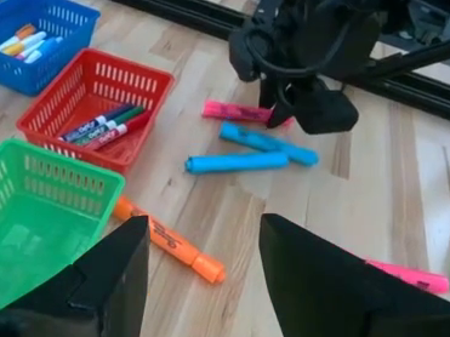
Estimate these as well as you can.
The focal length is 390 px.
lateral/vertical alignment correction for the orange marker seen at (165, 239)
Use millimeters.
left 17 and down 126

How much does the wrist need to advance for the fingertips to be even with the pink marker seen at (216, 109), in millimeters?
391

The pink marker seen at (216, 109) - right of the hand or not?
yes

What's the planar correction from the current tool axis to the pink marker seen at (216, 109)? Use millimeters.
right 44 and down 46

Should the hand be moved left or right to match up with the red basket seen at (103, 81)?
left

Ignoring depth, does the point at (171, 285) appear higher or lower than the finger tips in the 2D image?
lower

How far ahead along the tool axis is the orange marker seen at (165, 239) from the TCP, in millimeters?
212

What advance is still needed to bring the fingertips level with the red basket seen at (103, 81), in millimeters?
381

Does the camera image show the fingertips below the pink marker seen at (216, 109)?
yes

